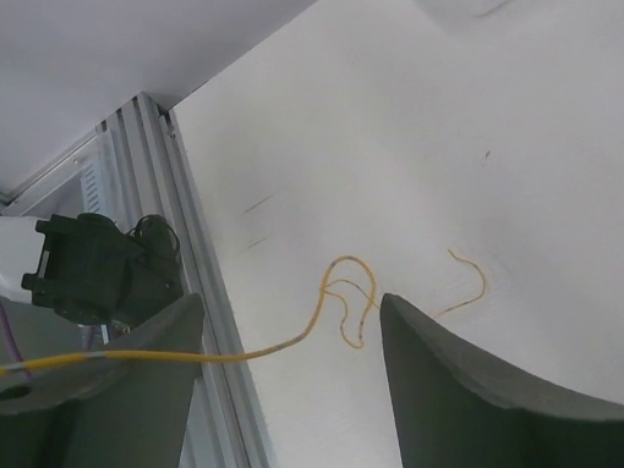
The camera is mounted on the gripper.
When the spot at (268, 137) and the spot at (401, 374) are compared by camera distance, the farther is the spot at (268, 137).
The distance from the camera to the spot at (173, 351) is 0.119m.
Of the spot at (33, 402) and the spot at (458, 266), nearest the camera position is the spot at (33, 402).
The spot at (234, 21) sits 0.628m from the camera.
Seen from the camera, the spot at (548, 296) lies at a depth of 0.348m.
The distance from the spot at (458, 266) to the spot at (33, 402) is 0.353m.
In the real scene, the spot at (548, 296) and the spot at (401, 374) are separated by 0.263m, point to point.
